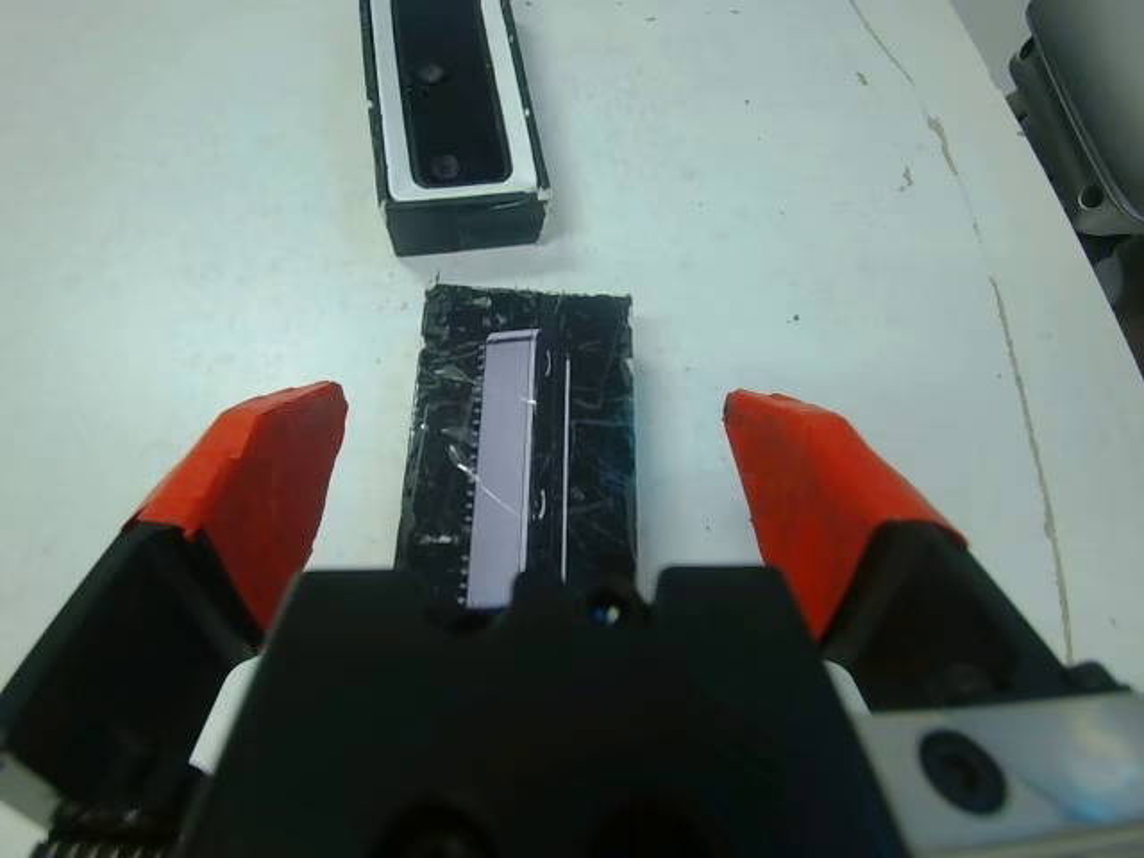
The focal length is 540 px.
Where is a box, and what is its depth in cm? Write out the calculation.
Location: (451, 126)
Edge pixels: (370, 131), (531, 111)
Size in pixels = √((531 − 370)² + (131 − 111)²) = 162 px
Physical size ≈ 5.0 cm
Distance from the camera = focal length × physical size / size in pixels = 540 × 5.0 / 162 = 16.7 cm
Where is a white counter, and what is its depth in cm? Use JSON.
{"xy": [179, 233], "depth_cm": 17.7}
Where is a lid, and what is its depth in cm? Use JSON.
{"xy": [522, 447], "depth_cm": 13.0}
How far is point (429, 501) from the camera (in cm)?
12.7
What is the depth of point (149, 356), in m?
0.163
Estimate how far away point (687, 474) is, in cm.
15.8
